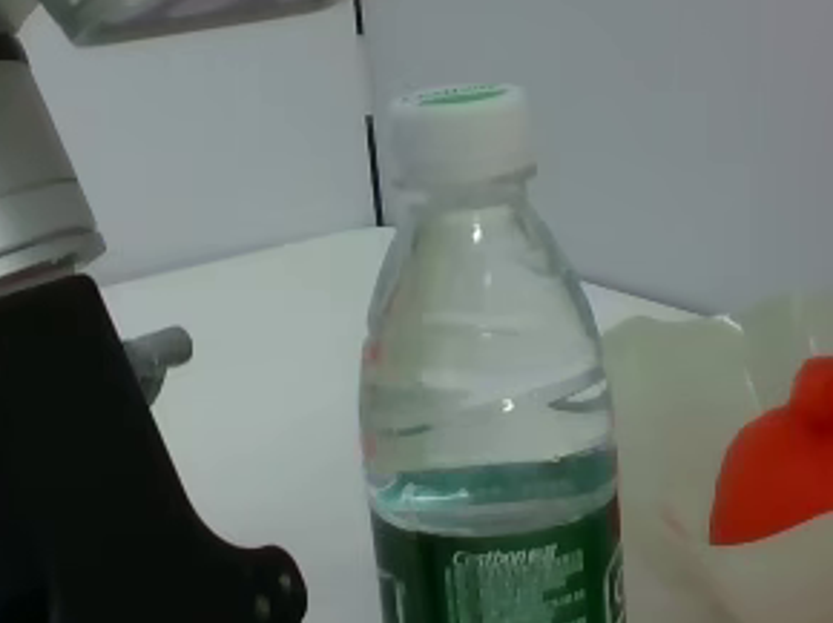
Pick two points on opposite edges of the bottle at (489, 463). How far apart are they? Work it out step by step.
True span ≈ 5.8 cm
Edges: (368, 474), (612, 452)
Apparent span = sqrt((612 - 368)^2 + (474 - 452)^2) = 245 px
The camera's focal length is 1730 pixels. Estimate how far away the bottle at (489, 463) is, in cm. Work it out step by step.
Distance from the camera = focal length * true span / apparent span = 1730 * 5.8 / 245 = 41.0 cm
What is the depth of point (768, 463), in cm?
51.2
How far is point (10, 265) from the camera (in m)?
0.34
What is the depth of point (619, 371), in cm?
59.5
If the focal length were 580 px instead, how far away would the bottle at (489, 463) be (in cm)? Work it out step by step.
Distance from the camera = focal length * true span / apparent span = 580 * 5.8 / 245 = 13.7 cm
